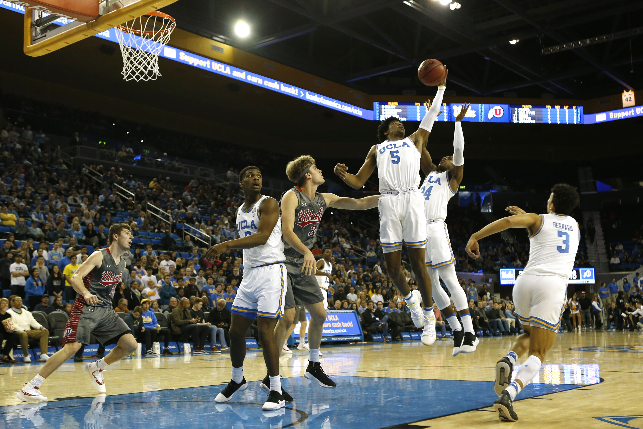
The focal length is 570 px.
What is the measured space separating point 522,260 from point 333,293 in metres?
15.9

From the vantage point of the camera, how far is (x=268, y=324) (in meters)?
5.24

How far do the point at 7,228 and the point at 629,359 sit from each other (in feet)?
46.7

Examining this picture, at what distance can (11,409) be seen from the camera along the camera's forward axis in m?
5.37

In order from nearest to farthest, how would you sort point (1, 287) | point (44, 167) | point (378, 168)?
point (378, 168) → point (1, 287) → point (44, 167)

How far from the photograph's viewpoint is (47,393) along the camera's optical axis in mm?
6543

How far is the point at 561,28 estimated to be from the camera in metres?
20.9

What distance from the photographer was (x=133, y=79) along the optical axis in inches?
901

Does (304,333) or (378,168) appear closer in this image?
(378,168)

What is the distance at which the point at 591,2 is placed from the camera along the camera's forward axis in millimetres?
19062

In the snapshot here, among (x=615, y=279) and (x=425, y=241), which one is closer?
(x=425, y=241)

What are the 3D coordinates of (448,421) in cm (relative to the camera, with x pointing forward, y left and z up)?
(439, -99, -160)

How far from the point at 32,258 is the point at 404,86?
64.2 feet

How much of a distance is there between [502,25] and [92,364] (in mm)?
19080

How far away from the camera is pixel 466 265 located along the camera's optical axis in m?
27.8

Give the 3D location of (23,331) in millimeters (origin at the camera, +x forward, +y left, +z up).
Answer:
(10578, 5563, -2185)

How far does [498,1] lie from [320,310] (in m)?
15.9

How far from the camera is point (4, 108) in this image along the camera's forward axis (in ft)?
68.5

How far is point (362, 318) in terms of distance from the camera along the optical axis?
16797 mm

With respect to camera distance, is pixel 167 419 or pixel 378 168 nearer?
pixel 167 419

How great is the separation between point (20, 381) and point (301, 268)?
455 centimetres

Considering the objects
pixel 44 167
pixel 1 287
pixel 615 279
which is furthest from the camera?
pixel 615 279

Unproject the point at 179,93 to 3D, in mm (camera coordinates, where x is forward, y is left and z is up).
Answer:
(24047, 6003, 5106)
